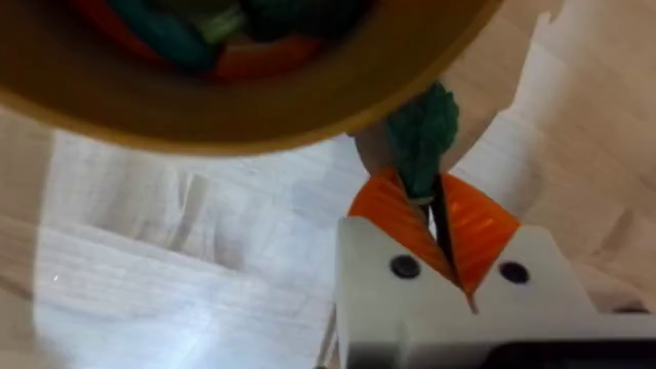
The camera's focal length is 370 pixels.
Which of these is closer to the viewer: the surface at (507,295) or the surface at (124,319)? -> When the surface at (507,295) and the surface at (124,319) are compared by distance to the camera, the closer is the surface at (507,295).
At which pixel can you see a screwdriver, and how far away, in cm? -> I can't tell, because I don't see any screwdriver.
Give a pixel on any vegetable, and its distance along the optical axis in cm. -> (422,133), 16.8 centimeters
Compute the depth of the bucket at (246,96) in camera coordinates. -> The distance between the lens and the bucket at (246,96) is 11.8 centimeters.
